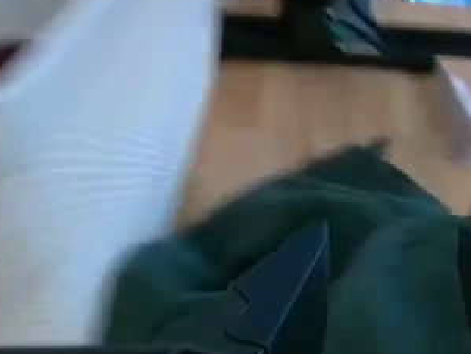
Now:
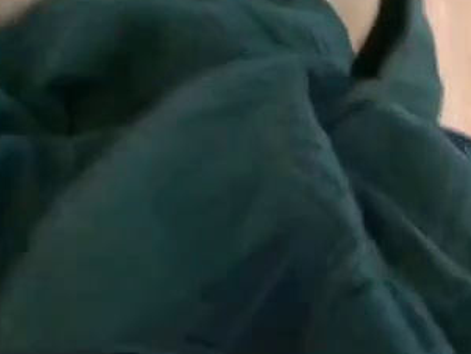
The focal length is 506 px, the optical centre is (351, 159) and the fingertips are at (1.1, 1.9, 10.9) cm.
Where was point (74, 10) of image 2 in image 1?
[248, 209]
